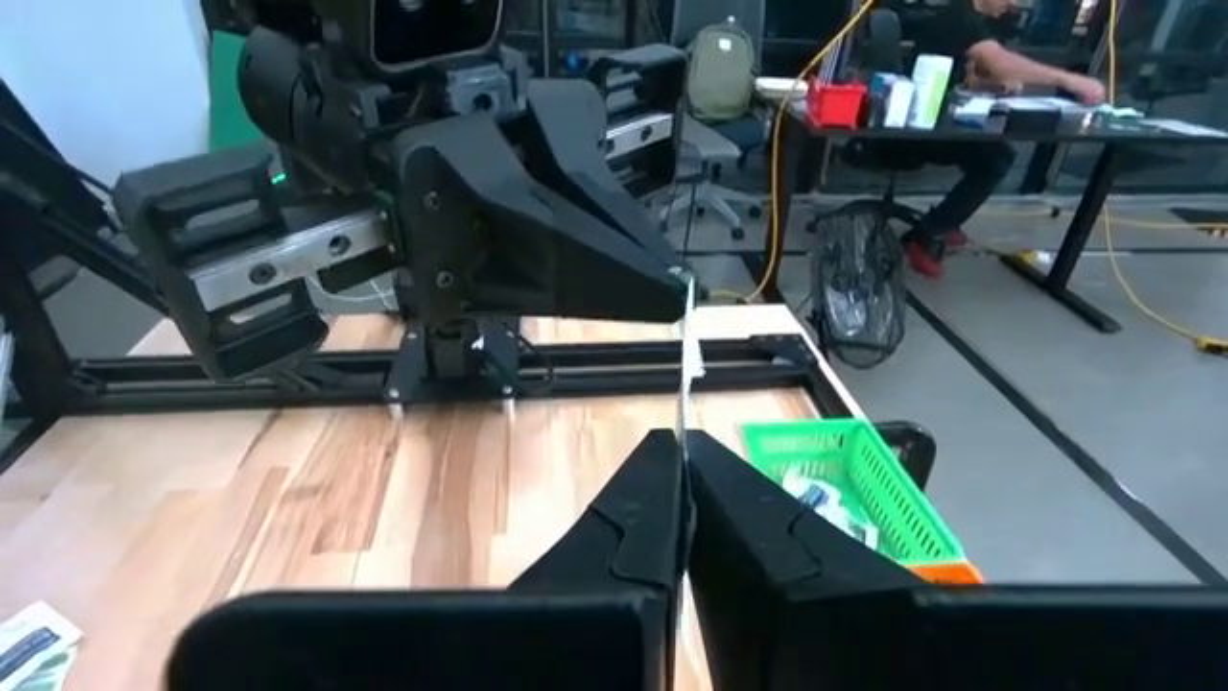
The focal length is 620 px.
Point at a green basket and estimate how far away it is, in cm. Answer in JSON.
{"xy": [833, 450], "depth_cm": 53.5}
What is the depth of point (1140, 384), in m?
2.232
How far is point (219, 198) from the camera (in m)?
0.140
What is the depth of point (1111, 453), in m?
1.903
